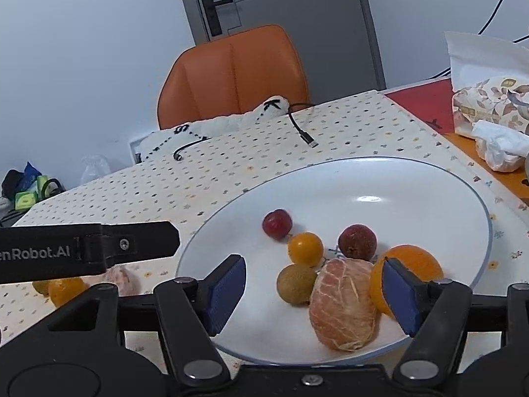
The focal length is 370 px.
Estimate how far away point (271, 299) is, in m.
0.239
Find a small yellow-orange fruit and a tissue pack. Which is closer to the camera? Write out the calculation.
Small yellow-orange fruit: at (305, 248), depth ~ 25.1 cm
Tissue pack: at (514, 106), depth ~ 32.3 cm
Depths: 25.1 < 32.3
Closer to the camera: small yellow-orange fruit
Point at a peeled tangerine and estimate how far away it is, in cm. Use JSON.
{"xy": [344, 314], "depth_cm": 18.2}
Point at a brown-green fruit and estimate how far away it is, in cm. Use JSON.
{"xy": [295, 284], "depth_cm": 22.0}
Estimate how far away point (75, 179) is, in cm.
176.6
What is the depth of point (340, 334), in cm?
17.9
